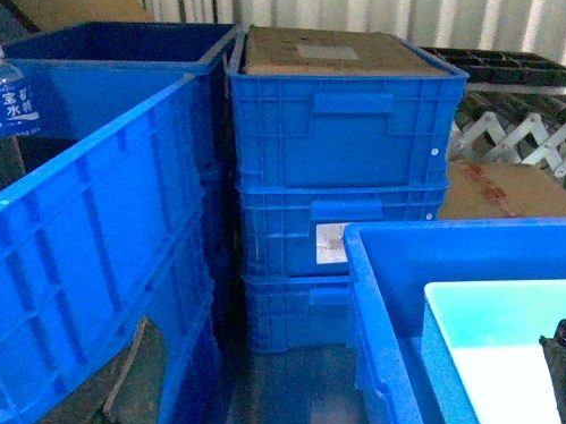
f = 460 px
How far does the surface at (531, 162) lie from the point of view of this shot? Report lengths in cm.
112.5

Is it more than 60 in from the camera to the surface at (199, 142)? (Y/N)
N

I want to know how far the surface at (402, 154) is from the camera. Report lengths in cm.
64.6

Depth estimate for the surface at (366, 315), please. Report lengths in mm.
378

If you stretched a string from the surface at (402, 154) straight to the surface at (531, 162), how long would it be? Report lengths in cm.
66.4

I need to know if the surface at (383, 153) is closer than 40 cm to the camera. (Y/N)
N

